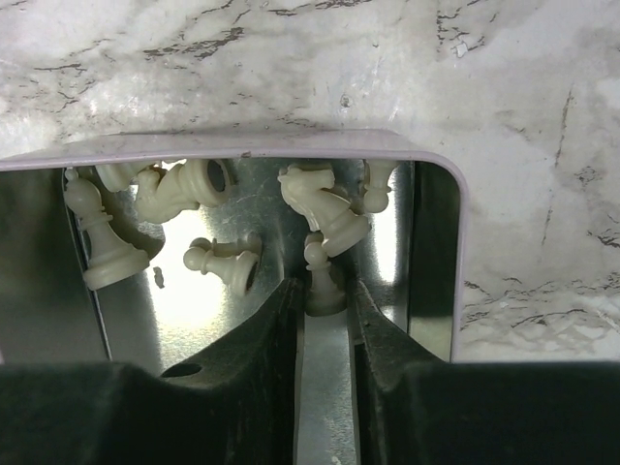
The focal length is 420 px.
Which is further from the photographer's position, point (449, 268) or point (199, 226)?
point (199, 226)

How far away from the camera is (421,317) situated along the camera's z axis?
141mm

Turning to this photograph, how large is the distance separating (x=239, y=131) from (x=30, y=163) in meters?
0.062

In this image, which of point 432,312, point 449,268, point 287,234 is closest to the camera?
point 449,268

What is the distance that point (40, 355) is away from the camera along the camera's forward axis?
12.0 centimetres

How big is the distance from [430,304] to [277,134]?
73mm

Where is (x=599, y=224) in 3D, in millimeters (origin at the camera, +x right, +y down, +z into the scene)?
(109, -3, 150)

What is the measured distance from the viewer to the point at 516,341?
0.166 meters

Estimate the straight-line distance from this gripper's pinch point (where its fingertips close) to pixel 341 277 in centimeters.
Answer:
0.7

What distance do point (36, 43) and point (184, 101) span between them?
0.044 metres

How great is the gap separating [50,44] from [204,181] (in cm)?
6.2

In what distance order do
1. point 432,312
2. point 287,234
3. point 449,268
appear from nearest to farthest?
point 449,268 → point 432,312 → point 287,234

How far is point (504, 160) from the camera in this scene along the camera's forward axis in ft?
0.464

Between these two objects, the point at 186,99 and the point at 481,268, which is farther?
the point at 481,268

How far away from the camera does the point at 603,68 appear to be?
0.433ft

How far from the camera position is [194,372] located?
7.2cm

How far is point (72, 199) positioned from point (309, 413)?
0.117 meters

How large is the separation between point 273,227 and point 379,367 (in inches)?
3.20

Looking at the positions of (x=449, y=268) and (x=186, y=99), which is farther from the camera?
(x=186, y=99)

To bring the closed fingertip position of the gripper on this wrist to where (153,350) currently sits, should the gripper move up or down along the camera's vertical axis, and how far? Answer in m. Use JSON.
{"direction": "down", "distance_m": 0.024}

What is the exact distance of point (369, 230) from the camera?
13.3 cm

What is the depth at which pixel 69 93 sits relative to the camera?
0.134 m

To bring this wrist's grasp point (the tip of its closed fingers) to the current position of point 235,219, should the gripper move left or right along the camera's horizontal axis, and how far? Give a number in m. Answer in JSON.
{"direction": "left", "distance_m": 0.031}

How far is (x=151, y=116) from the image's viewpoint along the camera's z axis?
13.7 centimetres

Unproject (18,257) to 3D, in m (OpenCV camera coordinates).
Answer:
(-0.075, 0.006, 0.113)

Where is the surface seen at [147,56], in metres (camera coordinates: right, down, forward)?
(-0.049, -0.053, 0.131)

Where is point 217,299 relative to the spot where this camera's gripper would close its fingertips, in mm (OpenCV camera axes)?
(-39, 5, 6)
